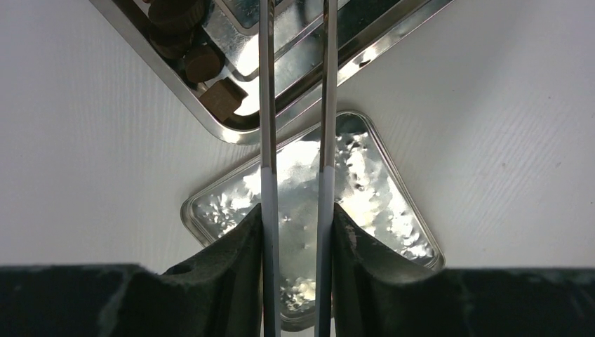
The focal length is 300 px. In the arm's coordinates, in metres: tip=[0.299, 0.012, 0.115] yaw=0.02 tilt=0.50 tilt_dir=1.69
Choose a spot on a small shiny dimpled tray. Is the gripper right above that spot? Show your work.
Small shiny dimpled tray: pixel (372, 196)
Spot straight below the gripper: (306, 144)
Error right in the image ≈ 0.057 m
Error up in the image ≈ -0.047 m
Image right, in the arm's axes = (cos(yaw), sin(yaw)) = (cos(0.02), sin(0.02)) = (1.000, 0.020)
Image up, in the arm's axes = (-sin(yaw), cos(yaw)) = (-0.020, 1.000)
Move = error right × image right + error up × image up = 0.057 × (1.000, 0.020) + (-0.047) × (-0.020, 1.000) = (0.058, -0.046) m
New position = tip + move = (0.299, 0.012) + (0.058, -0.046) = (0.357, -0.034) m
Distance to move = √(0.058² + (-0.046)²) = 0.074 m
Lined up (within 0.02 m)? 0.074 ≥ 0.02, so no
